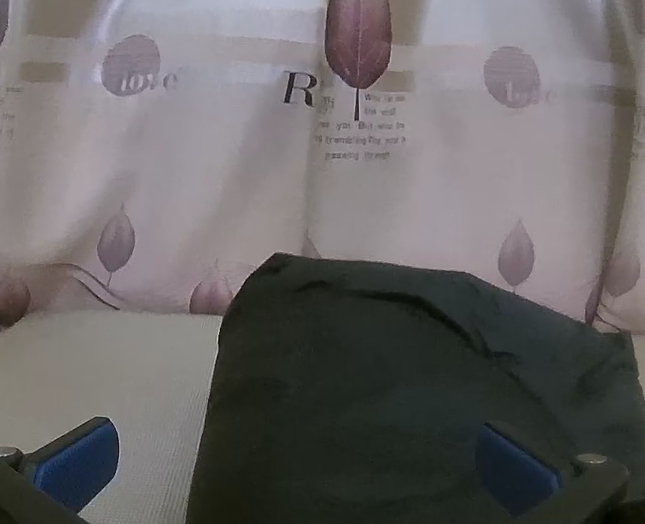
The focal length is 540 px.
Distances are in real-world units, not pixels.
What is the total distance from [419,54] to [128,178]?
0.381 metres

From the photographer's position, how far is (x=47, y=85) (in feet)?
1.854

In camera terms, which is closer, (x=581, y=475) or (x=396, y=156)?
(x=581, y=475)

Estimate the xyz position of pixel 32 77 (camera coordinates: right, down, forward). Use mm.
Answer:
(-341, -225, 555)

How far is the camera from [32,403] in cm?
43.5

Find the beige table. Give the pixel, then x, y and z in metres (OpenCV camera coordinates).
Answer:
[74,377], at (-0.248, 0.113, 0.497)

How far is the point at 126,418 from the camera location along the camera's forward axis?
0.433 meters

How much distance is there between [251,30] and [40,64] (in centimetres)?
25.5

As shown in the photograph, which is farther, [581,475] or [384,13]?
[384,13]

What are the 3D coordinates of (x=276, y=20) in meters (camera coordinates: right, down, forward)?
(-0.052, -0.284, 0.594)

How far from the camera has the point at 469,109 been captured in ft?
2.080

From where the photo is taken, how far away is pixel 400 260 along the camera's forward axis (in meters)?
0.667

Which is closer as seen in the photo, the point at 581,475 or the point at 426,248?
the point at 581,475

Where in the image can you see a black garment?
(400, 391)

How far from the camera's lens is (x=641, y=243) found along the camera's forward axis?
25.20 inches

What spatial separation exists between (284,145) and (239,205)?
91 mm

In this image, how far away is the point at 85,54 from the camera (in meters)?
0.571

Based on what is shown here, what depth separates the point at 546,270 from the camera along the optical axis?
0.692 meters

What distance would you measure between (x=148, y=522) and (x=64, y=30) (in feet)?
1.786
